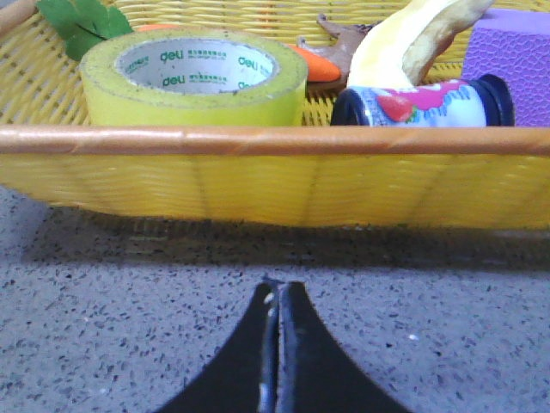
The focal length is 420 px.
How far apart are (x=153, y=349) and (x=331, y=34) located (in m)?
0.285

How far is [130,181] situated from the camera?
16.1 cm

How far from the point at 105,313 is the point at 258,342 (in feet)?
0.342

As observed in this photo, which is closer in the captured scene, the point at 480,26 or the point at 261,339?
the point at 261,339

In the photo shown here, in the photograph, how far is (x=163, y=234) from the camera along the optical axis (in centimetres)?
20.1

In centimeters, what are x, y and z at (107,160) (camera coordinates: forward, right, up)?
(14.6, -5.9, 1.3)

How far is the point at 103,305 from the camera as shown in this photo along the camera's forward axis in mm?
169

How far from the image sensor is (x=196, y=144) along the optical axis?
5.39 inches

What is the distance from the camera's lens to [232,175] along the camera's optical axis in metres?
0.156

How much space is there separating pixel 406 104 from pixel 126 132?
0.129 m

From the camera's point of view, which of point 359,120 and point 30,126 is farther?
point 359,120

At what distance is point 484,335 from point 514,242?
0.207 ft

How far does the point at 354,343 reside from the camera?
162mm

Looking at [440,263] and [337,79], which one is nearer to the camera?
[440,263]

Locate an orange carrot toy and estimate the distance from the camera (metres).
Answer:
(314, 64), 0.302 metres

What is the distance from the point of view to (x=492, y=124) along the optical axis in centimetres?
20.5

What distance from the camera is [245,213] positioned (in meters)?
0.188

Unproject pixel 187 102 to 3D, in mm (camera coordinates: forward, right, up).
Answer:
(176, -38, 39)
